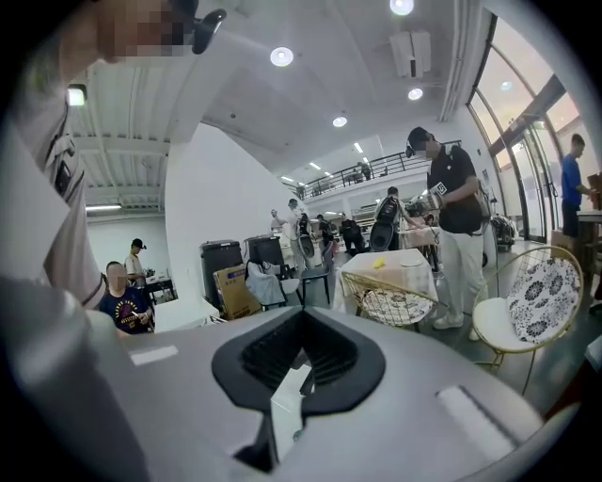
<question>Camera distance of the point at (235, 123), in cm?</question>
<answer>Maybe 431.5 cm.</answer>
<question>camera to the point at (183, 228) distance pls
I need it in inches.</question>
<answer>The depth is 53.8 in.</answer>
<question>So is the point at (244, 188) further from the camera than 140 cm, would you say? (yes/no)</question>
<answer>yes</answer>
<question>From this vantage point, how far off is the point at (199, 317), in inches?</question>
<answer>Estimated at 30.9 in.</answer>
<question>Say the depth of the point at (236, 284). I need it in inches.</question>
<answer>About 64.9 in.</answer>
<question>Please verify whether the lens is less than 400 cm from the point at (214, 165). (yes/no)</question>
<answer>yes</answer>
